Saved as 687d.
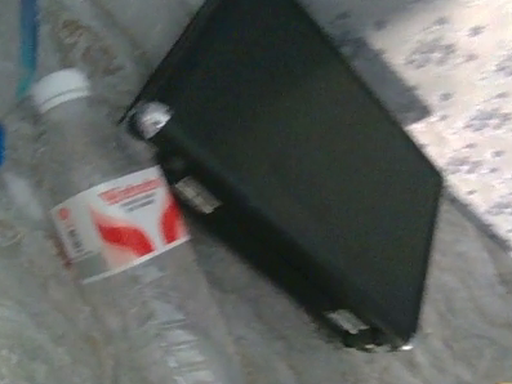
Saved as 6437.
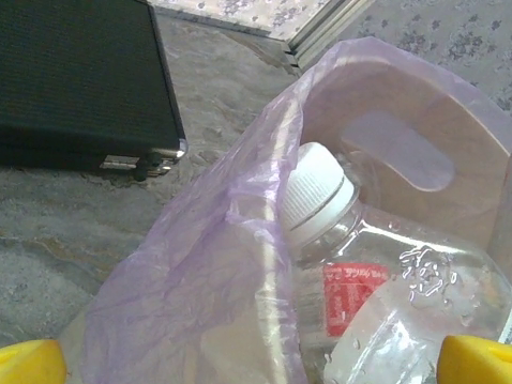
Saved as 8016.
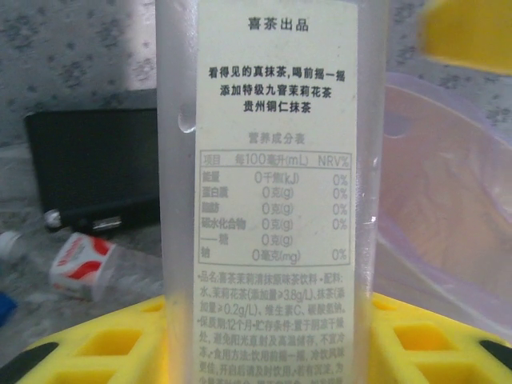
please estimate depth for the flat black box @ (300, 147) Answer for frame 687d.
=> 38.9 centimetres
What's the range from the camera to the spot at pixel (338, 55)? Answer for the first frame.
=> 45.7 centimetres
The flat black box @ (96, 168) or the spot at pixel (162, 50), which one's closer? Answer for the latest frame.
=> the spot at pixel (162, 50)
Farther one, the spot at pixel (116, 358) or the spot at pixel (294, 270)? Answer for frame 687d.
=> the spot at pixel (294, 270)
